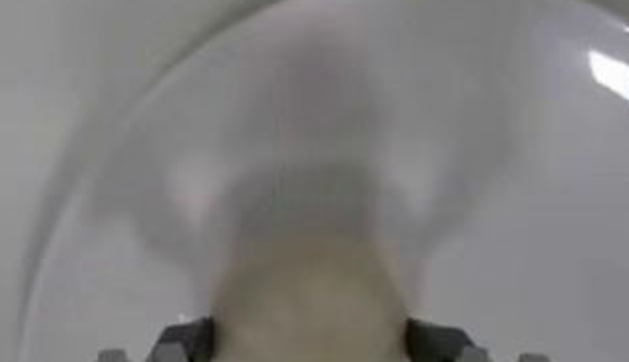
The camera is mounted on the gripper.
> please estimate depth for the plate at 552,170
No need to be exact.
27 cm.
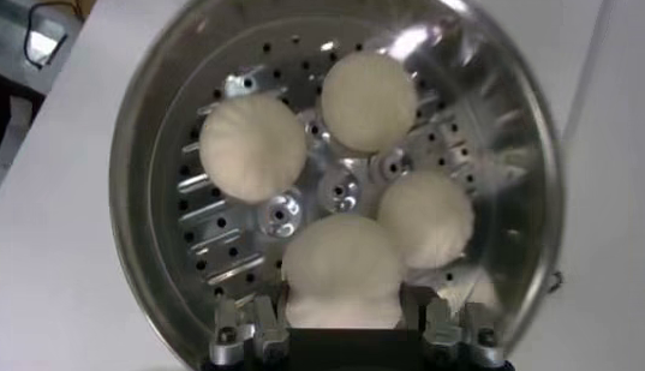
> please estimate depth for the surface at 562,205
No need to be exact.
27 cm.
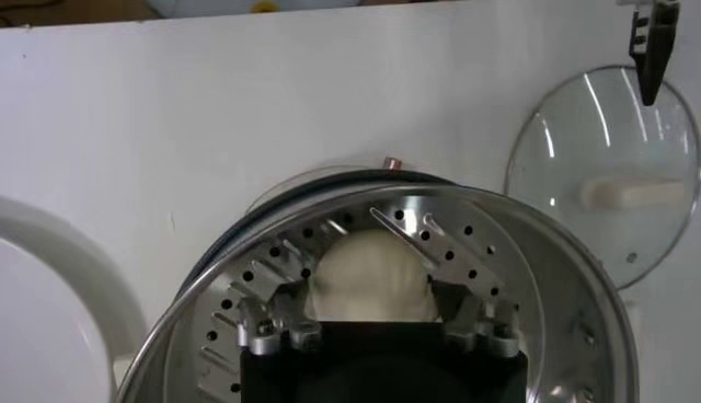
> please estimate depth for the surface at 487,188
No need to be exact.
42 cm.
